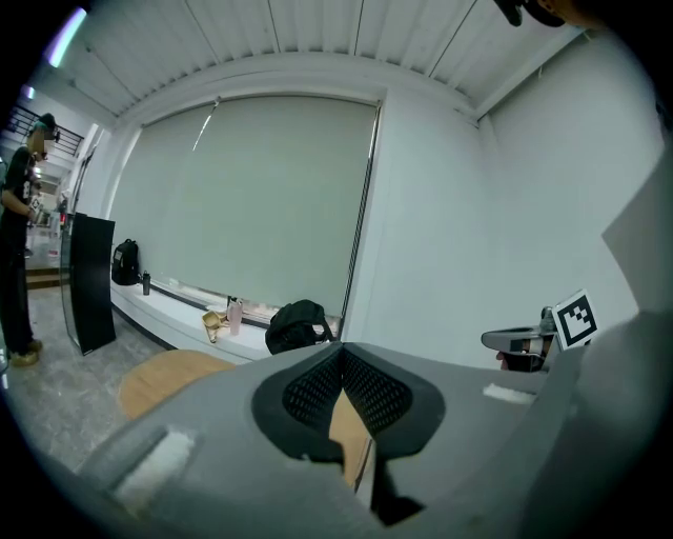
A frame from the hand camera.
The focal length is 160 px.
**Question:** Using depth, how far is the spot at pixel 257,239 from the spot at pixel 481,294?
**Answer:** 174.4 centimetres

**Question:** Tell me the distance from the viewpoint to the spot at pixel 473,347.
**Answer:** 96.4 centimetres

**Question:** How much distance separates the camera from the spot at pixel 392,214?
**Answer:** 92.4 centimetres

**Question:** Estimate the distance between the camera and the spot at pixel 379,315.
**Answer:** 93.6 centimetres

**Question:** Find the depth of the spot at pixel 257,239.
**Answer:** 109.5 centimetres

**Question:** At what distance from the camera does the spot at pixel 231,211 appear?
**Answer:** 107.0 centimetres

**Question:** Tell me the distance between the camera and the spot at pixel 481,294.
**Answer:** 96.3 centimetres

